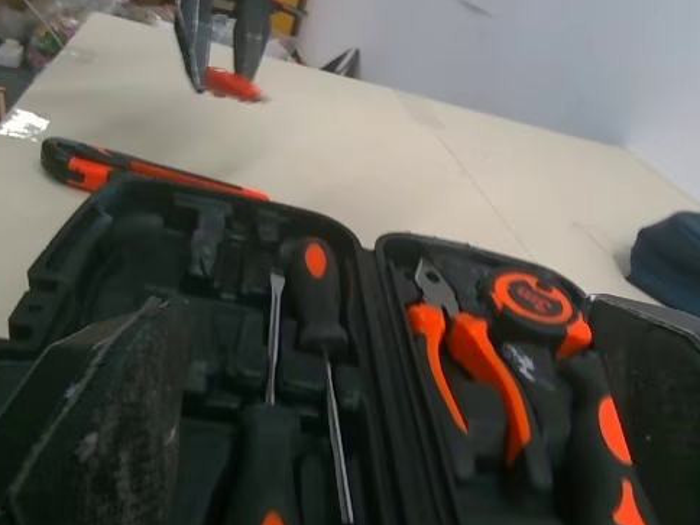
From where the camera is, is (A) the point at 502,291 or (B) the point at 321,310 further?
(A) the point at 502,291

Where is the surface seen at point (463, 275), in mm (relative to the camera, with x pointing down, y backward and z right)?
(8, -338, 68)

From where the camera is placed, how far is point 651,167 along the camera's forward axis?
810mm

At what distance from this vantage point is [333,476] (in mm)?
199

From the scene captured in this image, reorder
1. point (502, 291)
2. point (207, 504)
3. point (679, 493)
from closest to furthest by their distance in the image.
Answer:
point (679, 493)
point (207, 504)
point (502, 291)

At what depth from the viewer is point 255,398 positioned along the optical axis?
8.60 inches

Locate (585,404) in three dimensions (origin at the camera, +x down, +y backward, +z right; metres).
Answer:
(0.063, -0.252, 0.105)

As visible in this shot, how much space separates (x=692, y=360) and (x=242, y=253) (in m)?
0.251

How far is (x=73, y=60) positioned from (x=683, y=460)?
55.3cm

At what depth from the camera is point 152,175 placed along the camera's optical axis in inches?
13.48

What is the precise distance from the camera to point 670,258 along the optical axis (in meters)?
0.452

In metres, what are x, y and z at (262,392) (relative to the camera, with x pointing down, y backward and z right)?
(0.050, -0.219, -0.034)

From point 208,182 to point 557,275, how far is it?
0.748 ft

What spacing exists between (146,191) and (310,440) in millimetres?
170

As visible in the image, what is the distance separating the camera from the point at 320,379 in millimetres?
227

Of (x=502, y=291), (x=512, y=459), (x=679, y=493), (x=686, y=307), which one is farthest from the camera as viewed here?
(x=686, y=307)

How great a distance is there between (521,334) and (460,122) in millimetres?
480

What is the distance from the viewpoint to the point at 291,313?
0.262 metres

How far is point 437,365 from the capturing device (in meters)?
0.250

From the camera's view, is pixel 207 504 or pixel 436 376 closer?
pixel 207 504

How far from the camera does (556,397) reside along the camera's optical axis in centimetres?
25.7

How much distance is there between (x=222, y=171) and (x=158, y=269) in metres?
0.139

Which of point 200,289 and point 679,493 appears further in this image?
point 200,289
